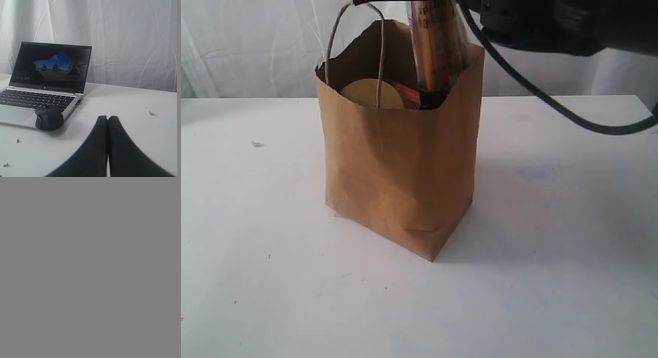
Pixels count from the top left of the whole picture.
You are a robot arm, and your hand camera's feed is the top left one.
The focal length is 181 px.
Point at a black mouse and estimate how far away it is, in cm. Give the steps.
Pixel: (48, 118)
Opposite edges: (36, 119), (63, 117)
Span in pixels = sqrt((63 - 36)^2 + (119 - 117)^2) = 27 px
Physical span ≈ 6.8 cm
Distance from the camera = focal length * physical span / span in pixels = 181 * 6.8 / 27 = 45.6 cm
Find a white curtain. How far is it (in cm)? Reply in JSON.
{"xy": [154, 44], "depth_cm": 76.8}
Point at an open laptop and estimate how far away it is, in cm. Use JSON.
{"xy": [44, 85], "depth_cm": 68.2}
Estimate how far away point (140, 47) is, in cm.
78.6
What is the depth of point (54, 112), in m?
0.470
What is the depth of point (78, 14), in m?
0.803
